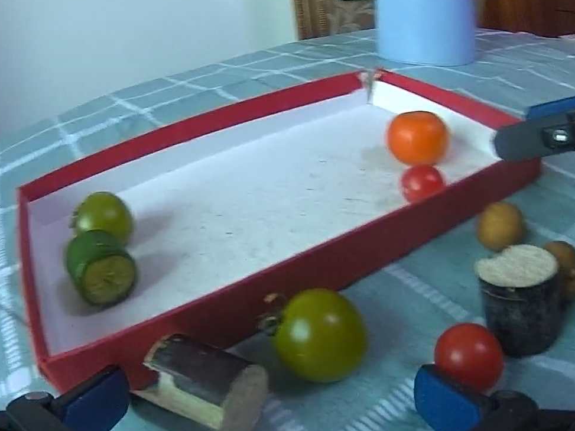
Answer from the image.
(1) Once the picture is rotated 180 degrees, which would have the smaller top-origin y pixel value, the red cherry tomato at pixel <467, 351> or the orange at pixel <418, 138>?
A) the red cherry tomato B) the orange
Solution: A)
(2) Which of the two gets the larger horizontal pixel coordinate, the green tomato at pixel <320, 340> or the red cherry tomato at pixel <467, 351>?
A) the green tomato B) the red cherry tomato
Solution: B)
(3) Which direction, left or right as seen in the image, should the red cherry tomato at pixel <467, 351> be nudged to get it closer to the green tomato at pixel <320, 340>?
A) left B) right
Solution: A)
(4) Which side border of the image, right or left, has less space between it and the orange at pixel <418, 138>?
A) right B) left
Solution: A)
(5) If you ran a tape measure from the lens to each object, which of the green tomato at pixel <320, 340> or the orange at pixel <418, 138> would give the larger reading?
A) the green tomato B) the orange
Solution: B)
